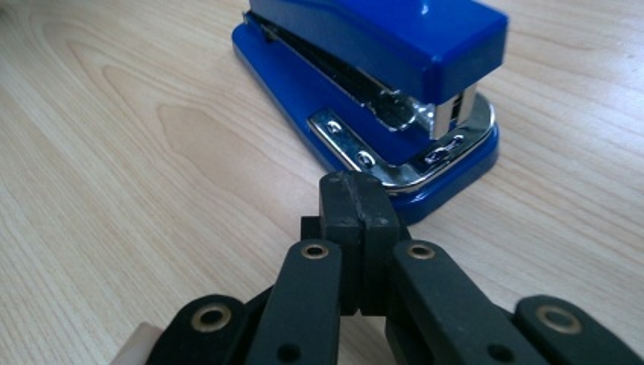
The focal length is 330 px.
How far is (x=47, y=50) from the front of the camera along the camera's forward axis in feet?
0.68

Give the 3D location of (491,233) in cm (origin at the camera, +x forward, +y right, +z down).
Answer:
(10.4, 5.4, 1.6)

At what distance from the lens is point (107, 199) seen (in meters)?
0.14

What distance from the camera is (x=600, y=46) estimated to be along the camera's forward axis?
137mm

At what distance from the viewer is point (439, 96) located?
78mm

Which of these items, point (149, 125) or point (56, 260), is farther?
point (149, 125)

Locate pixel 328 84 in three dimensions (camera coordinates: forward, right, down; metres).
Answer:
(0.129, 0.003, -0.038)

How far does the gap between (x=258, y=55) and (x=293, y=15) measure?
0.04m

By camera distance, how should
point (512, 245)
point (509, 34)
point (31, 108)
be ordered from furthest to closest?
1. point (31, 108)
2. point (509, 34)
3. point (512, 245)

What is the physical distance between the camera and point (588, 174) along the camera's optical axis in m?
0.11

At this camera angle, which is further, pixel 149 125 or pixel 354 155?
pixel 149 125

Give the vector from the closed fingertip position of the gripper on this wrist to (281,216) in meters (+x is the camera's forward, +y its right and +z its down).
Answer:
(0.006, -0.023, 0.006)

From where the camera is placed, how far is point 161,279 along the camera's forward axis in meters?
0.11

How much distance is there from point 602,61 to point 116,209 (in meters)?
0.20

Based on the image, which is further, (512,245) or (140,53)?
(140,53)

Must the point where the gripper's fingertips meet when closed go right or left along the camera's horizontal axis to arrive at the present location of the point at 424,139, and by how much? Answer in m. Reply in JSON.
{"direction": "right", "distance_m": 0.024}

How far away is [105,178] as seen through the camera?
14.2 centimetres

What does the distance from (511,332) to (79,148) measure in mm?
182

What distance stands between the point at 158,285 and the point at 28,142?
118mm

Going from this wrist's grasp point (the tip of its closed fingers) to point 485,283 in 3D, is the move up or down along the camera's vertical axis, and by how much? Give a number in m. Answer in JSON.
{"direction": "down", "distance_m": 0.023}

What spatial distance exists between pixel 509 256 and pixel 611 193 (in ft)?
0.13

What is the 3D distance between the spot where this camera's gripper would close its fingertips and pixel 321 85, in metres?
0.05

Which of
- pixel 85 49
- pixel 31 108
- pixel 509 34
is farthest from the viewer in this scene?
pixel 85 49

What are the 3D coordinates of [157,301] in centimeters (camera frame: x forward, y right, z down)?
(10.9, -5.4, 4.0)

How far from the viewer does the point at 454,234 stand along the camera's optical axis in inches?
4.15

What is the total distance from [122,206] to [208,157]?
39 millimetres

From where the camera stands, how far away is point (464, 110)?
0.294 ft
